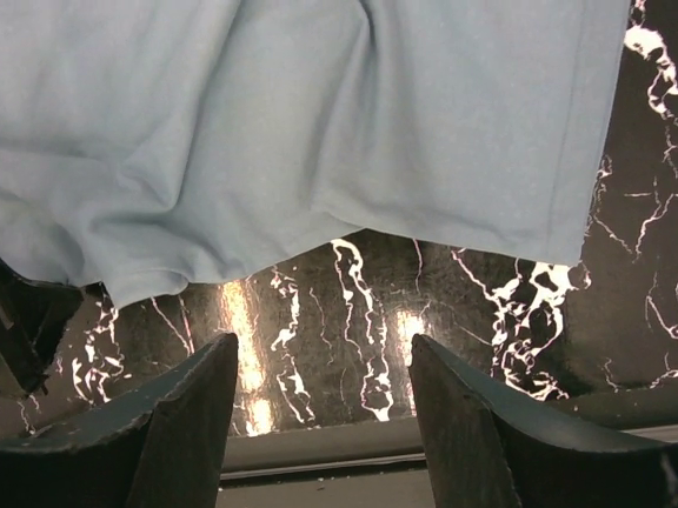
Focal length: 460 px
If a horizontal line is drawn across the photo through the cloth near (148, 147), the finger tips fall below it.
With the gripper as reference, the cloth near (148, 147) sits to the left.
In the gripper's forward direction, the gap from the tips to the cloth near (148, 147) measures 20.6 cm.
